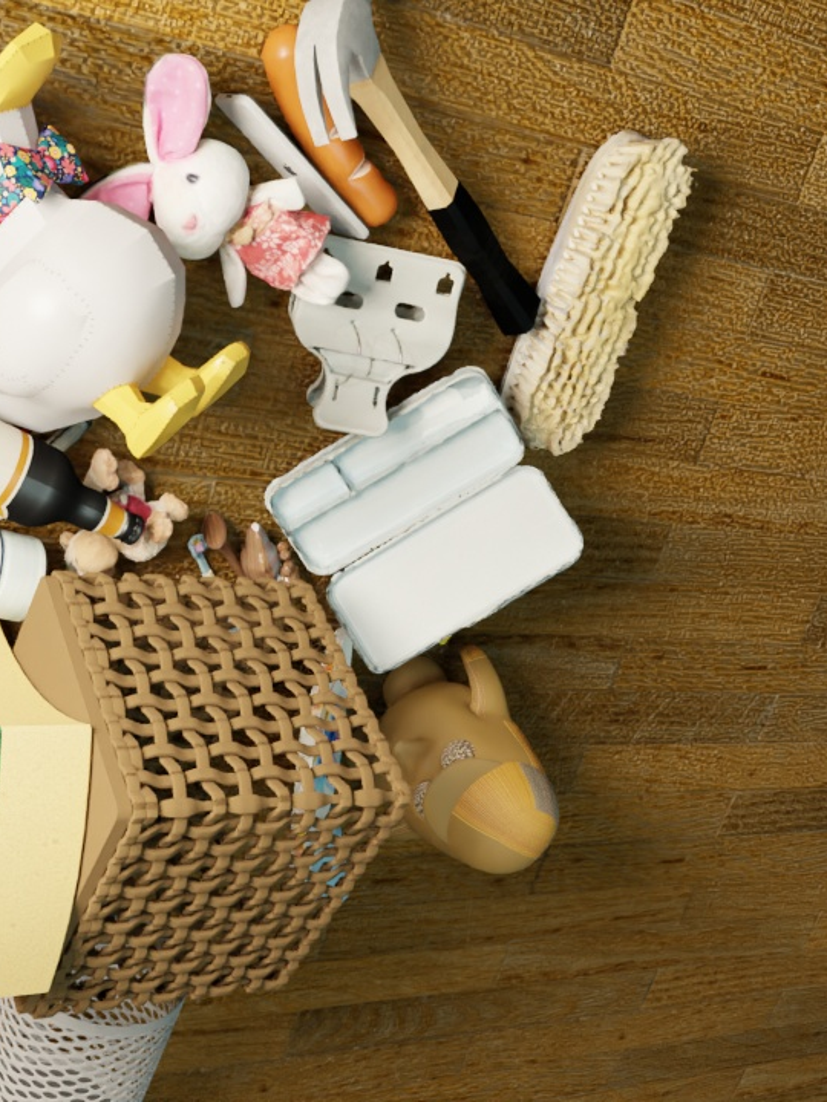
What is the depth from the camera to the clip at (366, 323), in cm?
107.0
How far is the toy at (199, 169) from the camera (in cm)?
97.2
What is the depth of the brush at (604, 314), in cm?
116.1
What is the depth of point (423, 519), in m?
1.105
